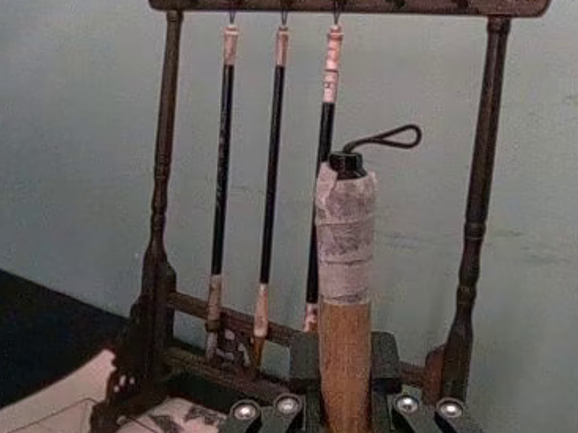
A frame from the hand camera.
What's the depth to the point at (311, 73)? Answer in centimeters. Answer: 55.0 cm
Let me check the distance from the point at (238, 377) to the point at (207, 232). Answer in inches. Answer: 8.1 in
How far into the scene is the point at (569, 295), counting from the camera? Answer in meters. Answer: 0.455 m
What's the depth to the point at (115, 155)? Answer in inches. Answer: 28.3 in
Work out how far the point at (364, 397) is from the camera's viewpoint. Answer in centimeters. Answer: 14.7 cm
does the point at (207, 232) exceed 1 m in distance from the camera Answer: no
